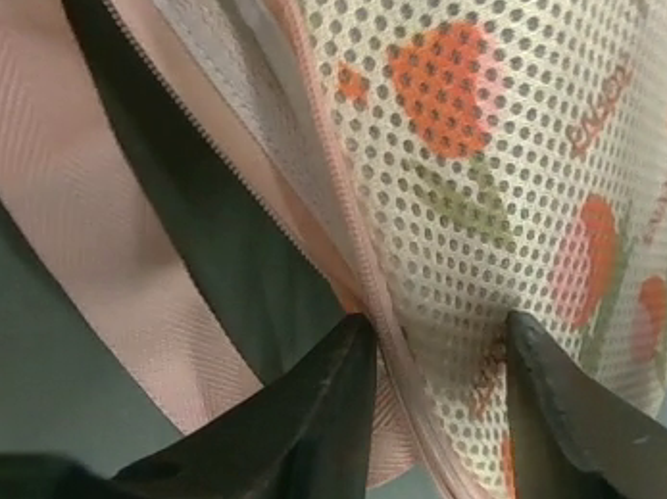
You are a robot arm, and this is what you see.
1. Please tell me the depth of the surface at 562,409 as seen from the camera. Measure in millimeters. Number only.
91
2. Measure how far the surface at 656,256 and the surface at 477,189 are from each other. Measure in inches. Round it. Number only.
3
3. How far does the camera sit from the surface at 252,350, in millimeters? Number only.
174
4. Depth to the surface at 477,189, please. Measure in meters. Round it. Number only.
0.13
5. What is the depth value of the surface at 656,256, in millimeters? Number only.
181
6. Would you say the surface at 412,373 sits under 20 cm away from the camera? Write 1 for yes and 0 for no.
1
